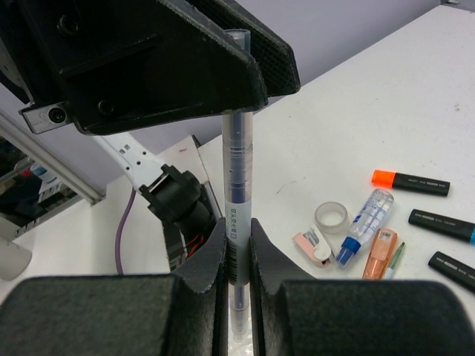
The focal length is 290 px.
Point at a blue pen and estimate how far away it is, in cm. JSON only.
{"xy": [457, 229], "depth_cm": 36.9}
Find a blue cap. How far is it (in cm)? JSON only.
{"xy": [350, 246], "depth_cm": 40.3}
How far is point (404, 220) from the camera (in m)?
0.418
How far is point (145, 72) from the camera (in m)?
0.093
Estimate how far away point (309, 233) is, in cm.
44.3
